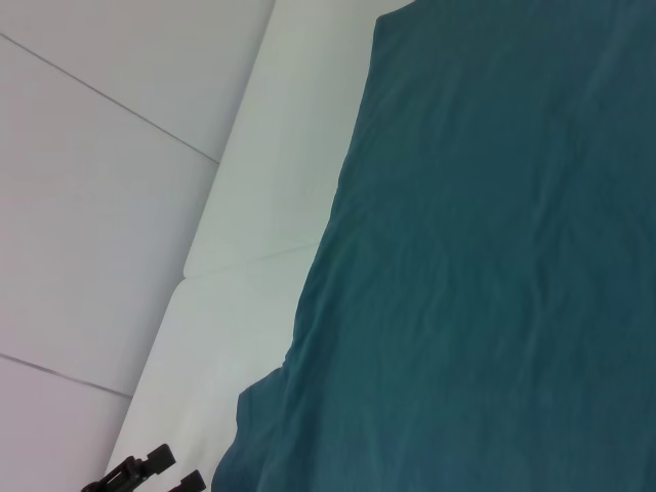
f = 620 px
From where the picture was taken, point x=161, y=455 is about 22.8 in away.
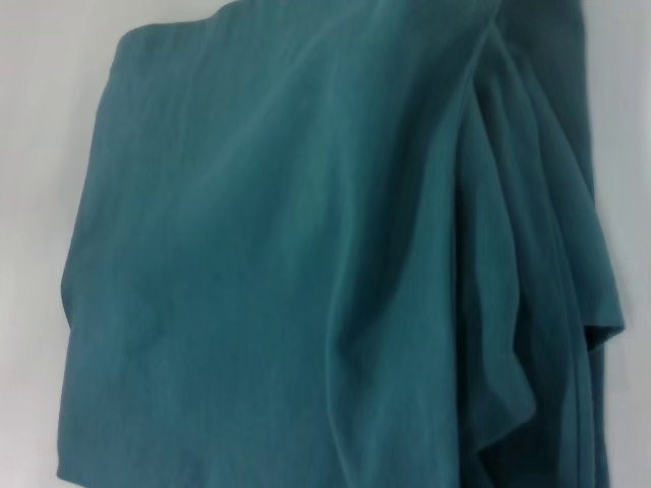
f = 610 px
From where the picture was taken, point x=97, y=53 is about 16.2 in away.
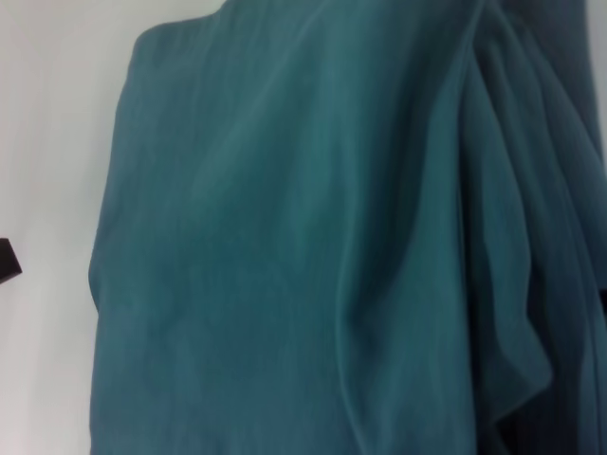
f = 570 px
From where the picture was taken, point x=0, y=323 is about 17.9 in away.
